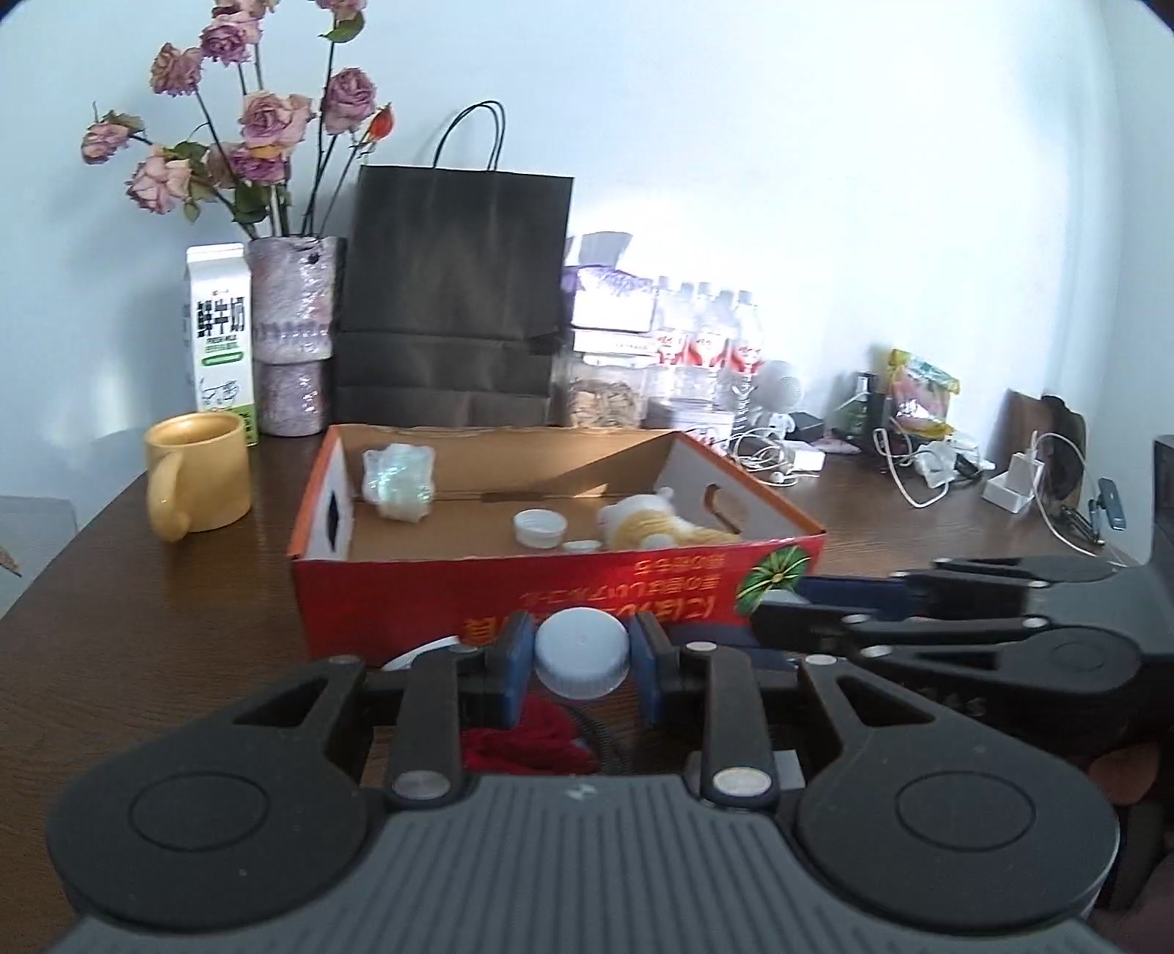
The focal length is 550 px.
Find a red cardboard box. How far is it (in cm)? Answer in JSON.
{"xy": [558, 588], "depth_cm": 28.8}
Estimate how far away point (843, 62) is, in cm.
63.4
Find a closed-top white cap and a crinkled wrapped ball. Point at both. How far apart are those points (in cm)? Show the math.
Closed-top white cap: pixel (582, 652), depth ≈ 12.8 cm
Crinkled wrapped ball: pixel (398, 483), depth ≈ 41.0 cm
Gap in the image plane ≈ 15.0 cm
Depth gap = 41.0 - 12.8 = 28.2 cm
Straight-line distance = sqrt(gap in the image plane^2 + depth gap^2) = sqrt(15.0^2 + 28.2^2) = 31.9 cm
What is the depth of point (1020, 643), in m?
0.115
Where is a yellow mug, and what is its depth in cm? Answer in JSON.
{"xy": [197, 478], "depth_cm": 35.1}
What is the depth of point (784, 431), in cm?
81.4
